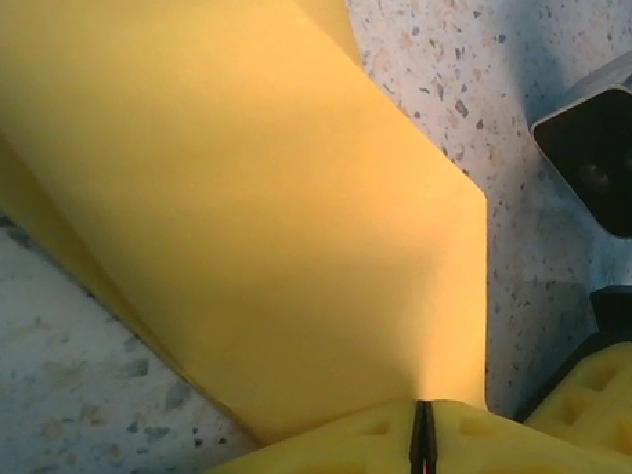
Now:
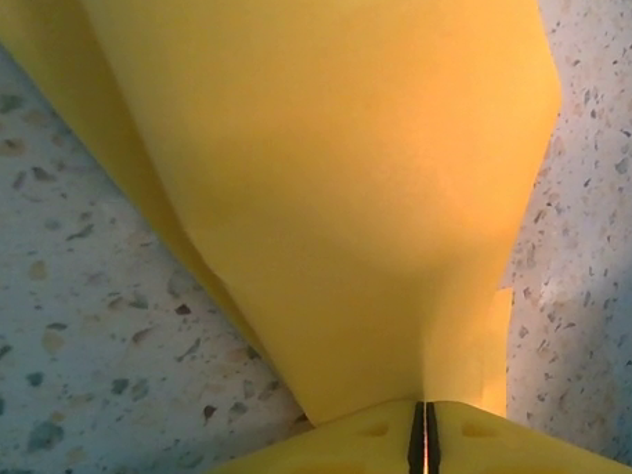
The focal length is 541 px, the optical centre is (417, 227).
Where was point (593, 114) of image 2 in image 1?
[519, 133]
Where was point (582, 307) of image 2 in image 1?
[533, 287]
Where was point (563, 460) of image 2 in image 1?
on the gripper
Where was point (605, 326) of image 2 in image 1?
[549, 305]
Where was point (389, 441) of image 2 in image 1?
on the gripper
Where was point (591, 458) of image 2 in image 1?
on the gripper
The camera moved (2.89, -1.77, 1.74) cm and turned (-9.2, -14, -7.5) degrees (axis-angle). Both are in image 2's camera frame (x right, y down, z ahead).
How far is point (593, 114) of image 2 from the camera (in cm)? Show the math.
Same point in image 1: (519, 133)
Lens distortion: small
Corrected for the turn = (519, 133) rotated by (9.2, 14, 7.5) degrees = (693, 53)
Disparity in x = 693 − 593 = 100 px
Pixels from centre = 693 − 417 = 276 px
Depth = (focal length × move right − pixels from centre × move ahead) / disparity = (541 × 2.89 − 276 × 1.74) / 100 = (1563.49 − 480.24) / 100 = 1083.25 / 100 = 10.8 cm
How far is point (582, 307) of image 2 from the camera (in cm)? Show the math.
Same point in image 1: (533, 287)
Lens distortion: small
Corrected for the turn = (533, 287) rotated by (9.2, 14, 7.5) degrees = (676, 226)
Disparity in x = 676 − 582 = 94 px
Pixels from centre = 676 − 417 = 259 px
Depth = (focal length × move right − pixels from centre × move ahead) / disparity = (541 × 2.89 − 259 × 1.74) / 94 = (1563.49 − 450.66) / 94 = 1112.83 / 94 = 11.8 cm
